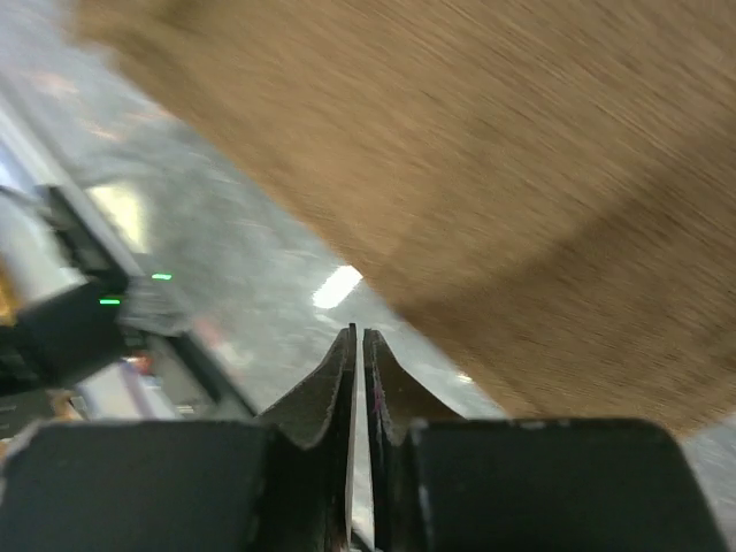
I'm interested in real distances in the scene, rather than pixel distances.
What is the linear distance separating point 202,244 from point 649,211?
192 mm

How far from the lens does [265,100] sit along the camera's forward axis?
14.8 cm

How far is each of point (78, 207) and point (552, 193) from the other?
0.321 meters

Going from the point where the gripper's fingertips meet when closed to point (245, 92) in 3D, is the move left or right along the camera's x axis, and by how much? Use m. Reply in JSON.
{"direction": "left", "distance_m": 0.039}

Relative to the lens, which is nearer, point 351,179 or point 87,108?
point 351,179

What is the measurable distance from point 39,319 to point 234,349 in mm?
133

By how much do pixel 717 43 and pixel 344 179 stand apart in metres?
0.094

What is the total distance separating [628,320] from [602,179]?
3.4 centimetres

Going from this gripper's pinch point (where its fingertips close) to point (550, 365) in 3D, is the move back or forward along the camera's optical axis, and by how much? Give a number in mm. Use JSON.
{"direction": "back", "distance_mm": 25}

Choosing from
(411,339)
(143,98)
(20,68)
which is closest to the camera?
(411,339)

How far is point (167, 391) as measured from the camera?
0.341 metres

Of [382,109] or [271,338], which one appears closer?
[382,109]

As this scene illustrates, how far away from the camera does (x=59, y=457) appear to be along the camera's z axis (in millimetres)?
32

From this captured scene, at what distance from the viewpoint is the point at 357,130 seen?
0.130m

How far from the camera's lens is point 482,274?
0.125 metres

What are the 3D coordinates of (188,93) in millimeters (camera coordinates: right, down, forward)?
(-70, -72, 175)

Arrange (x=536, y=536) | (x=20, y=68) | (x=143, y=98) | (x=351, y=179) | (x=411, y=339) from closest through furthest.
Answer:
(x=536, y=536)
(x=351, y=179)
(x=411, y=339)
(x=143, y=98)
(x=20, y=68)

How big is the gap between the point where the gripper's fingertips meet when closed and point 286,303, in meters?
0.061

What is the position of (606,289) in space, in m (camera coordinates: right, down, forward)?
(0.056, 0.003, 0.105)

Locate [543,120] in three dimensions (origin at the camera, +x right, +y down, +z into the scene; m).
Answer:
(0.038, -0.034, 0.097)

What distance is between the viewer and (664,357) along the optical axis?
103mm

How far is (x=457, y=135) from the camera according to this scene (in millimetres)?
111

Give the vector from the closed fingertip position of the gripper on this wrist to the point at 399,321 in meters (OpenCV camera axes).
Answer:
(0.014, -0.005, 0.011)

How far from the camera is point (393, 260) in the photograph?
0.470ft

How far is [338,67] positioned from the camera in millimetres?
124

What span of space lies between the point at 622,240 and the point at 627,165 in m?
0.017

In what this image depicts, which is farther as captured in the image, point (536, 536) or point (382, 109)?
point (382, 109)
